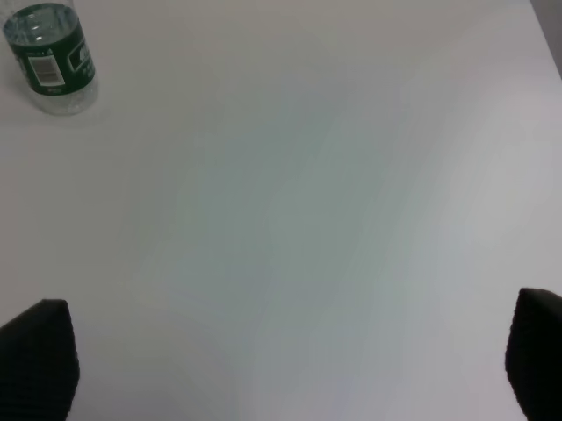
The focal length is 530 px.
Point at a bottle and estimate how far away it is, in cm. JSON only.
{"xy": [44, 34], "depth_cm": 36.2}
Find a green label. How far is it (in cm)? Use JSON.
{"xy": [57, 67], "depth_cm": 38.4}
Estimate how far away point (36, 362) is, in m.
0.101
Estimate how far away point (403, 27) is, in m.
0.545
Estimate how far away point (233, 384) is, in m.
0.319
